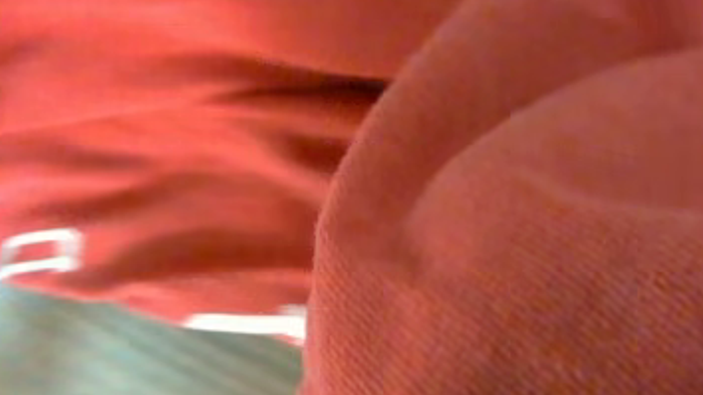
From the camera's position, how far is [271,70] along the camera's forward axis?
0.23 meters

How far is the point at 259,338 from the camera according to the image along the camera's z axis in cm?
27.0

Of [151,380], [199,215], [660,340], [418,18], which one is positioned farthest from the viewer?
[151,380]

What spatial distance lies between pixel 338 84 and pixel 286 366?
0.399 feet

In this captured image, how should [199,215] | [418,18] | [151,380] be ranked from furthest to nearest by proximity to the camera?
[151,380], [199,215], [418,18]

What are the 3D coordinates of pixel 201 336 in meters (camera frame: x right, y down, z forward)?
(-0.065, 0.061, 0.280)

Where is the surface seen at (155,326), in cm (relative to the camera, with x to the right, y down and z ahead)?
(-8.7, 5.8, 28.7)

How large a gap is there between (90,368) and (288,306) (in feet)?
0.42

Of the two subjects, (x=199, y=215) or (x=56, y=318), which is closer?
(x=199, y=215)

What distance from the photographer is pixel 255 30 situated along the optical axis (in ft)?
0.72

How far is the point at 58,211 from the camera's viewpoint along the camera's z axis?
0.27 meters

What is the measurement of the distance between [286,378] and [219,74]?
0.13 meters

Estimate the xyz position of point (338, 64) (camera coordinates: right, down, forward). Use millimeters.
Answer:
(-4, -43, 215)

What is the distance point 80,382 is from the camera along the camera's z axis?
31.0cm

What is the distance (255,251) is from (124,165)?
6.2cm

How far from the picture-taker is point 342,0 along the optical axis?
211 millimetres

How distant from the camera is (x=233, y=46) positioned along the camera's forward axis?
0.23m

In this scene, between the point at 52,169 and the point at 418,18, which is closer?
the point at 418,18

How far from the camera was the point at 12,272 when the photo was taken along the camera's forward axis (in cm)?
29.3

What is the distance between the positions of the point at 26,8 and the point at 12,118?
0.04 metres

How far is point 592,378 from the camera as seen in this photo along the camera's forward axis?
0.07 metres
